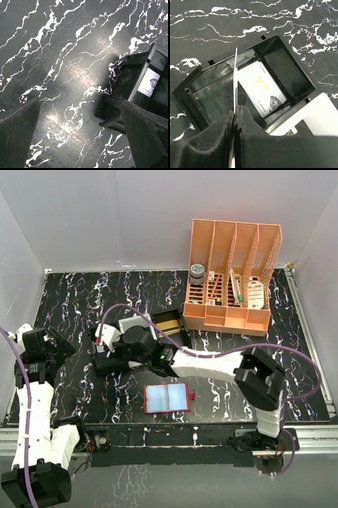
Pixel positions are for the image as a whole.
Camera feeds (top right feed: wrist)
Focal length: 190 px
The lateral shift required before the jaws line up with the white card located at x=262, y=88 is 41 mm right.
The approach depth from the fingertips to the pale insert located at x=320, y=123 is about 65 mm.
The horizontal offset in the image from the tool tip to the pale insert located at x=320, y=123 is 134 mm right.
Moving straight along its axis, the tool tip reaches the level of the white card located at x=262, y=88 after 126 mm.
